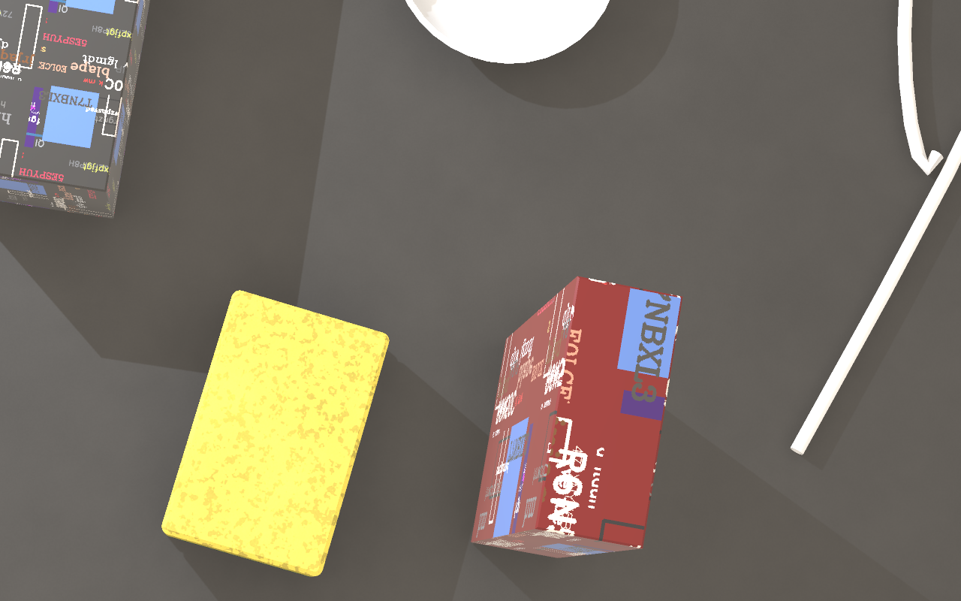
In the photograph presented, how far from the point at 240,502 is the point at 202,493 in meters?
0.02

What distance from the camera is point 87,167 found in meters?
0.87

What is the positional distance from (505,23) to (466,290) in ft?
0.42

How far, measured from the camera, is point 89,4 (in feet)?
2.89

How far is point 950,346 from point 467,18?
27.9cm

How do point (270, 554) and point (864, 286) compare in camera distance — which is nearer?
point (270, 554)

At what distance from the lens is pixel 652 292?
76.5 cm

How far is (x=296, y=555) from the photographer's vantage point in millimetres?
888

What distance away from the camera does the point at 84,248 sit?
93.1cm

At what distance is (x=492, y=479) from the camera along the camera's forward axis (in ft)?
2.95

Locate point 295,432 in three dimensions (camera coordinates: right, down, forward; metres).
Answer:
(-0.081, 0.058, 0.895)

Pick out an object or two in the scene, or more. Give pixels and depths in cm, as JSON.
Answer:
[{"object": "sponge", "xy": [275, 434], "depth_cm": 89.4}]

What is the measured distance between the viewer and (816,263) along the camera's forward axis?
974 millimetres

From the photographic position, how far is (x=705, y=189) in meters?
0.97

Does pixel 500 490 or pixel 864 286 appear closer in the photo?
pixel 500 490

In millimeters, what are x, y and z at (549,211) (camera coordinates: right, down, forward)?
(32, -42, 961)

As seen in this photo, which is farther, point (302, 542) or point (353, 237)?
point (353, 237)

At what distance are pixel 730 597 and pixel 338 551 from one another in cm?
18.3
